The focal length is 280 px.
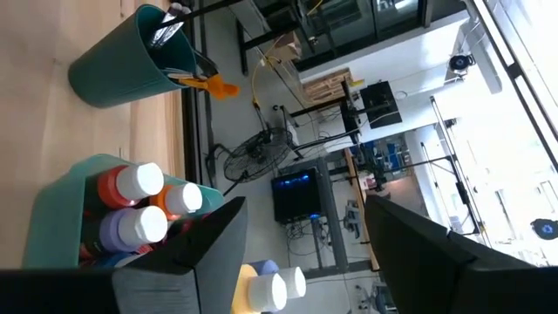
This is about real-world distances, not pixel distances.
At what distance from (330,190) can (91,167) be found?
275.7 centimetres

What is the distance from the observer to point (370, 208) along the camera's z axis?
100 millimetres

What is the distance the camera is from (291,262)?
2.954 metres

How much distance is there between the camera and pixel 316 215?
2.779 m

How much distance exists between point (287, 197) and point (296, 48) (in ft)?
8.532

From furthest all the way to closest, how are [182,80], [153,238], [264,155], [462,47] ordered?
[462,47]
[264,155]
[182,80]
[153,238]

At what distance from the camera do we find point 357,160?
3.195 metres

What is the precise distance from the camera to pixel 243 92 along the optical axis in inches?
116.02

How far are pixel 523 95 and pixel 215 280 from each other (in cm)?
366.3

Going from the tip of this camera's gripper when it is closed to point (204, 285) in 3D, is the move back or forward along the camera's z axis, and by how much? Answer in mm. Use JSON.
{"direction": "back", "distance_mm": 47}

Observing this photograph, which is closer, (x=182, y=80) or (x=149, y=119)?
(x=182, y=80)

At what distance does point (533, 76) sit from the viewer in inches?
108.05

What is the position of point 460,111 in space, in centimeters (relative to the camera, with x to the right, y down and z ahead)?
(293.7, -77.0, 466.2)

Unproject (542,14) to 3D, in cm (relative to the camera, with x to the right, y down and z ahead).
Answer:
(265.1, -146.9, 287.6)

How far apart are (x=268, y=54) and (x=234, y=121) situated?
1.830m

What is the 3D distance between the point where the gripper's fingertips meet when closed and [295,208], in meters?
2.745

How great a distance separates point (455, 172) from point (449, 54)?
2.052 meters

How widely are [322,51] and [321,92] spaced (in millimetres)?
786

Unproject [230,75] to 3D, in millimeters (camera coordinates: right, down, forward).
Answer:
(-528, -802, 2754)

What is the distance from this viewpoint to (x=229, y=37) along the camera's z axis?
9.877ft

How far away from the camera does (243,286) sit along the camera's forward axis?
225mm

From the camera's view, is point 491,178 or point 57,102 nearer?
point 57,102

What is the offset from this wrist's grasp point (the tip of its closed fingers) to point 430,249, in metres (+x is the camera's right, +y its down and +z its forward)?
(0.024, 0.003, -0.043)

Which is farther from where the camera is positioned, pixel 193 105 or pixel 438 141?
pixel 438 141

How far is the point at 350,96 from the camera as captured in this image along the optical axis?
349.4cm

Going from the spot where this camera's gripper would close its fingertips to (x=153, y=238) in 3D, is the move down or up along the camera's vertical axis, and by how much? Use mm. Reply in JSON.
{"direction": "down", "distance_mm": 40}

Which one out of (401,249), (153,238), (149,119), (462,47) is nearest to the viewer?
(401,249)
